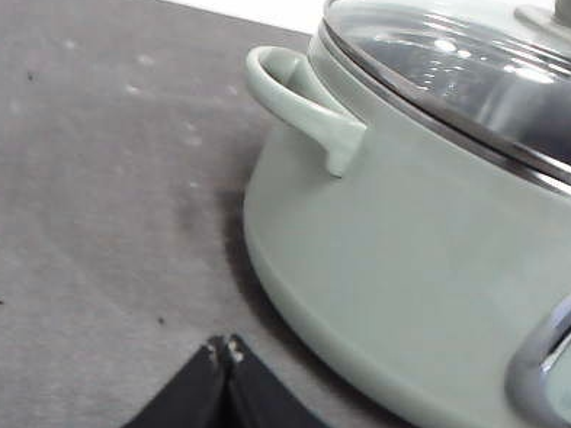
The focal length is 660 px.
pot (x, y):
[432, 296]
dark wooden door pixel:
Not in view
